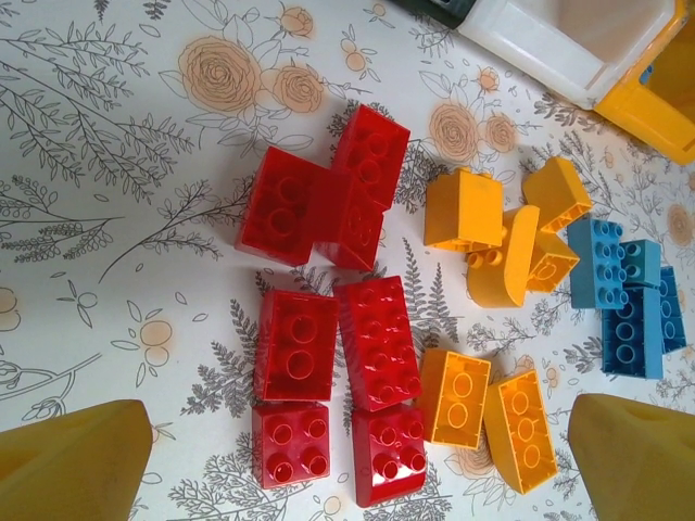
Imagine arms parked at each side of the frame. Which arm, right or left, would need to stretch more to reach the white container at (578, 46)? Left.
If you stood behind the lens, would the longer red lego at (375, 325) be on your right compared to the orange lego at (517, 429)? No.
If the picture were rotated 90 degrees clockwise, would the orange lego at (517, 429) appear above or below the longer red lego at (375, 325)? Below.
